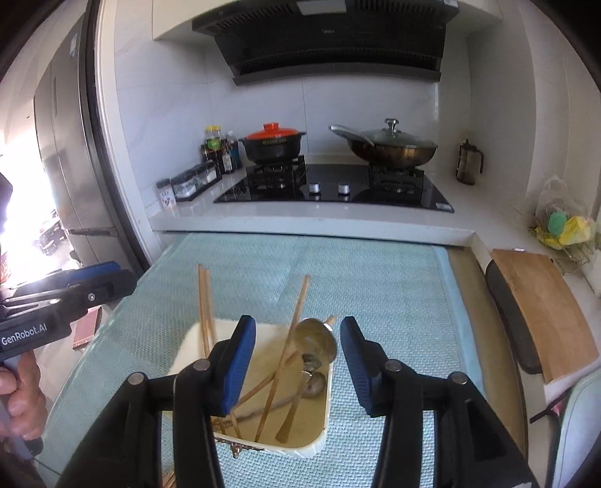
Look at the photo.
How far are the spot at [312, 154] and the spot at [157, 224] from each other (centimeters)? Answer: 74.5
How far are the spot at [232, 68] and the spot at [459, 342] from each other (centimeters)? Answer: 118.2
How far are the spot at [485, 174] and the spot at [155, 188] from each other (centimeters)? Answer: 128.8
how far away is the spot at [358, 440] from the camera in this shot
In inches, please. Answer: 8.6
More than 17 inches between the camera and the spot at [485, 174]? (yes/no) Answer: yes
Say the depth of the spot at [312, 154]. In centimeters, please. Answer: 101.0
